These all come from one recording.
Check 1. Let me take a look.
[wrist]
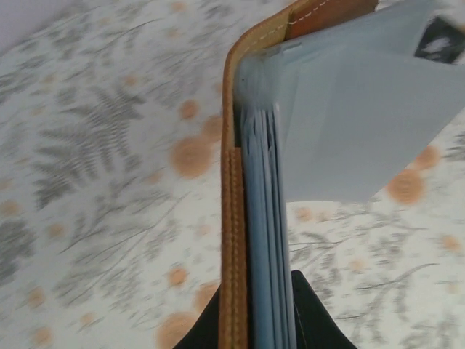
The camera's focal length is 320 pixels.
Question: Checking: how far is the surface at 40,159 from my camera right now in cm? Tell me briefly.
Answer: About 35.4 cm from the camera.

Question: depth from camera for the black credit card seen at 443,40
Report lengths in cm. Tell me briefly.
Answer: Approximately 34.4 cm.

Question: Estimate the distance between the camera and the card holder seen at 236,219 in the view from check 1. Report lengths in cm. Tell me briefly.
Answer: About 7.2 cm from the camera.

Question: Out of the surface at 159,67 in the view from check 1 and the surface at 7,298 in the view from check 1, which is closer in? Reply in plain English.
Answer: The surface at 7,298 in the view from check 1, it seems.

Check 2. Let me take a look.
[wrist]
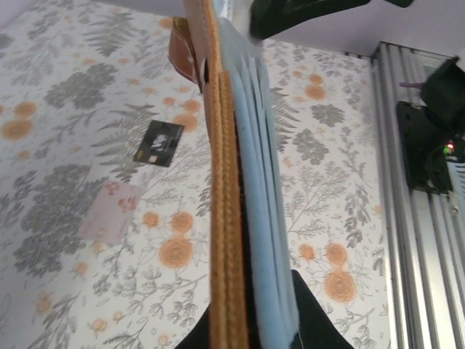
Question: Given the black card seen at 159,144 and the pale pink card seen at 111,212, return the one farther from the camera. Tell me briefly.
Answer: The black card, I'd say.

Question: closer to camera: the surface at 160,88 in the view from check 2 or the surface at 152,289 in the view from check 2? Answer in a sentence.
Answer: The surface at 152,289 in the view from check 2 is nearer.

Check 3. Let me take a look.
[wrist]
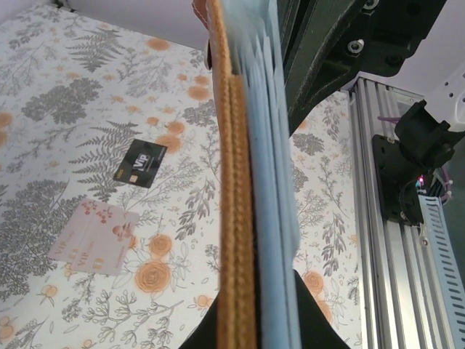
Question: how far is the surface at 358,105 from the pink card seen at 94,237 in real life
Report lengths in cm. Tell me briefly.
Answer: Roughly 58.7 cm.

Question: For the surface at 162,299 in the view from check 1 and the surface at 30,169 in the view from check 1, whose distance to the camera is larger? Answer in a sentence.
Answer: The surface at 30,169 in the view from check 1 lies farther out.

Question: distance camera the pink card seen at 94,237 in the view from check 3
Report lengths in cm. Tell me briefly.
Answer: About 39.7 cm from the camera.

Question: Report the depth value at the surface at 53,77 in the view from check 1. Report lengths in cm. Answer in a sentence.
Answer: Its depth is about 38.3 cm.

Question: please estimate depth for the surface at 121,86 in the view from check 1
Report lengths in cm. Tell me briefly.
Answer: 37.0 cm, roughly.

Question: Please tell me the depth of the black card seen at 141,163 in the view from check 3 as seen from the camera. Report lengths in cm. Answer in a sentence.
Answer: It's about 48.0 cm away.

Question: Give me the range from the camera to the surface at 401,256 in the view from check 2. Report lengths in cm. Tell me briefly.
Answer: Close to 40.0 cm.

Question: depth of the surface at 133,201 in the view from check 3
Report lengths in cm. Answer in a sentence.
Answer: I'd estimate 43.8 cm.

